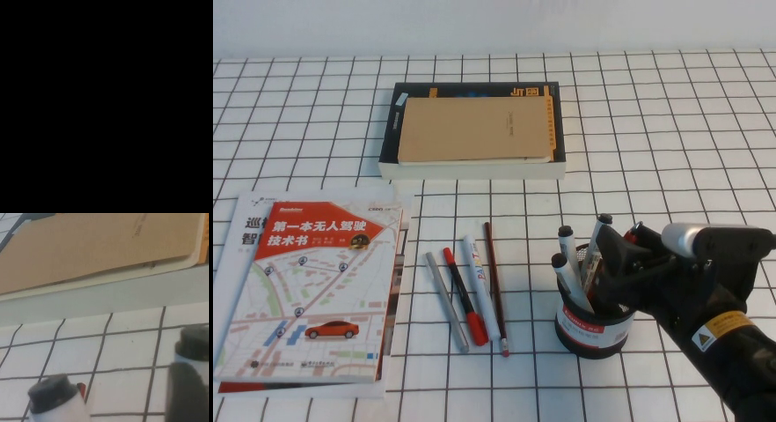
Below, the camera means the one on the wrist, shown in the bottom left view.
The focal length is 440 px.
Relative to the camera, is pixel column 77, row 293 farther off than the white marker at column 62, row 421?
yes

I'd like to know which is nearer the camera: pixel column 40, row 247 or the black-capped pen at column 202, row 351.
black-capped pen at column 202, row 351

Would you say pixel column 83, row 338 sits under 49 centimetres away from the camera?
yes

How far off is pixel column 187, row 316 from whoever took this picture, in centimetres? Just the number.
34.3

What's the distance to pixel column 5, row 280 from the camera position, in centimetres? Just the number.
41.1

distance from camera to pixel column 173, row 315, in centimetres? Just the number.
34.9

